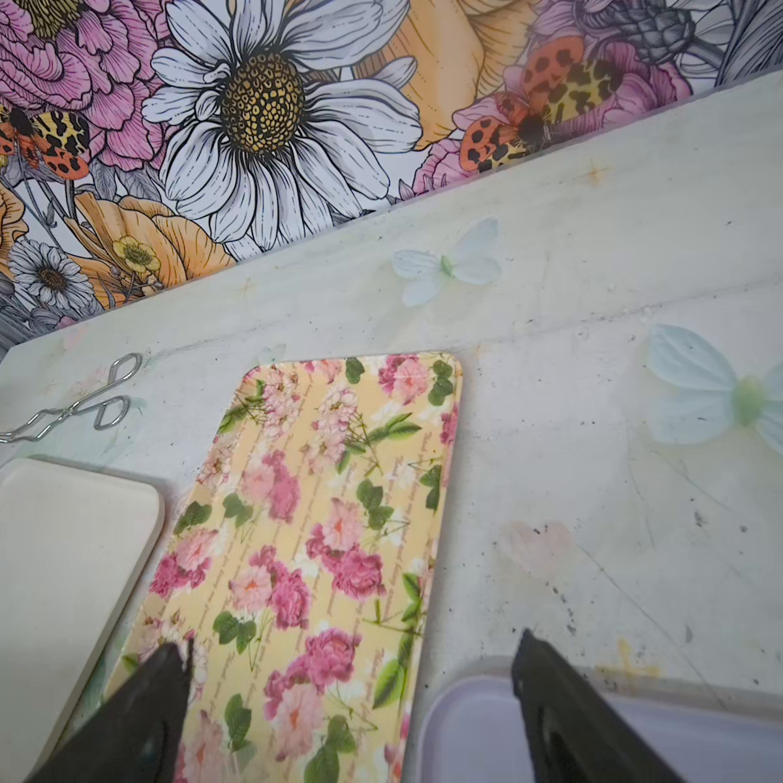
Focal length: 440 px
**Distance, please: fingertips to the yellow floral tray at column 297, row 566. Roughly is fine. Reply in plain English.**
It's 215 millimetres.

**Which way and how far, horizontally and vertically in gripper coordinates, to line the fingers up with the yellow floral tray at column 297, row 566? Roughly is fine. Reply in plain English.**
Go 40 millimetres left and 137 millimetres down.

